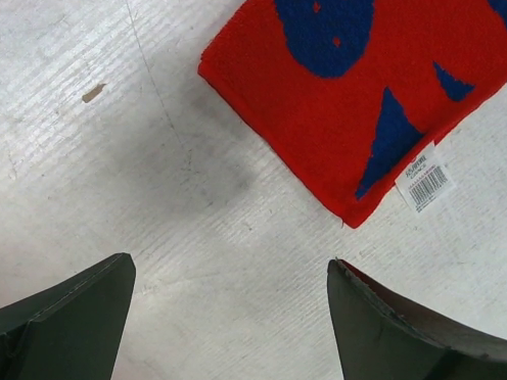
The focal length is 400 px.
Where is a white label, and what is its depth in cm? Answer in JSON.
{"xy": [424, 180], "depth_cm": 23.2}
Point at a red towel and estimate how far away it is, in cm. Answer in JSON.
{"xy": [352, 67], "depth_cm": 19.6}
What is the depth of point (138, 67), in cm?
18.3
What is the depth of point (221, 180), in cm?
20.9
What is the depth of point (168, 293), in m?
0.224
